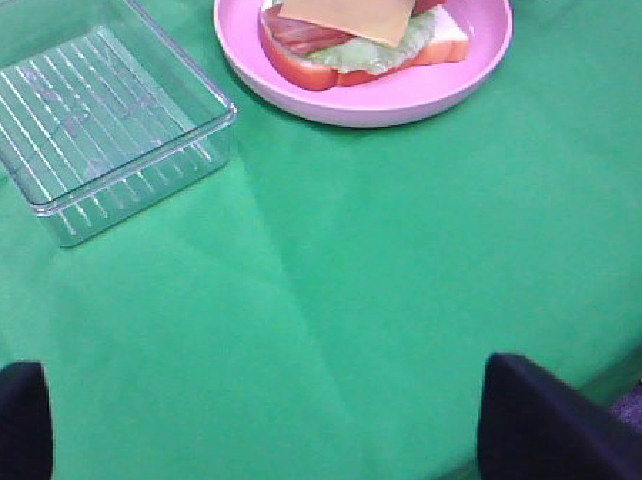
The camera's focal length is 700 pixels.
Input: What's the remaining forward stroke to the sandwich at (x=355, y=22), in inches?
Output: 16.1 in
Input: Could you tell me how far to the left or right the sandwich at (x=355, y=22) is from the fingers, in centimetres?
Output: Right 7.1 cm
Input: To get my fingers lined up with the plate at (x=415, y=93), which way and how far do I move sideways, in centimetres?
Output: Right 11.2 cm
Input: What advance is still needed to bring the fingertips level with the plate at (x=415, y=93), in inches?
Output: 15.2 in
